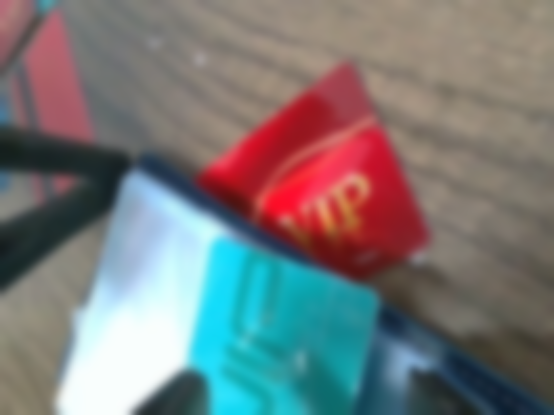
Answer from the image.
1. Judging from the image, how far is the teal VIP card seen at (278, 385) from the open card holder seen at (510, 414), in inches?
Around 2.1 in.
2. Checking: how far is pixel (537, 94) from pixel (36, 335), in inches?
Around 8.9 in.
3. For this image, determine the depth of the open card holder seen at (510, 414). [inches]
Around 3.4 in.
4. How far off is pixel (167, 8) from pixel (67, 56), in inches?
Around 2.8 in.
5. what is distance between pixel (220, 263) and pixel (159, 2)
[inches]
Around 4.3 in.
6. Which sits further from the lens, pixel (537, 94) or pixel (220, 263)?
Pixel (220, 263).
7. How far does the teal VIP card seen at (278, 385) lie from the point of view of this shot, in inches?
Around 4.3 in.
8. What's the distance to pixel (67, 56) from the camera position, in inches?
Around 8.5 in.
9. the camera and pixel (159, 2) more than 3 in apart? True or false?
True.
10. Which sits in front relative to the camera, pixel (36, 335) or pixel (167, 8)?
Pixel (167, 8).
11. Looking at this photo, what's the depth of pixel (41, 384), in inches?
Around 8.4 in.
